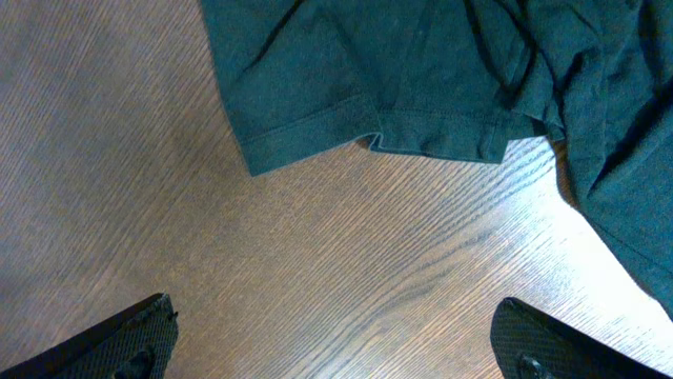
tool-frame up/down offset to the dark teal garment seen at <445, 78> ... up by 4.7 centimetres
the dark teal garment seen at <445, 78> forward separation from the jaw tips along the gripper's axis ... 13.4 centimetres
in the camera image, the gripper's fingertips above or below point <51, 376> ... above
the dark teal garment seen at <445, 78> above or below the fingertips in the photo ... above
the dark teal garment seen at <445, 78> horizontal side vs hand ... right
